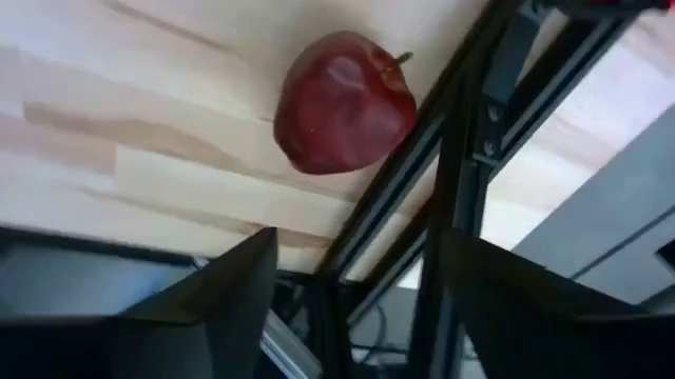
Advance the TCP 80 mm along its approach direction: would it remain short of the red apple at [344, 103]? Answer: no
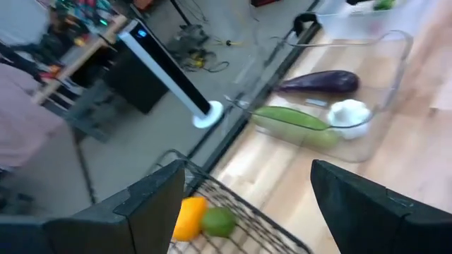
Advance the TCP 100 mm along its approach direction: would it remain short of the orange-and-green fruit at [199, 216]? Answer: yes
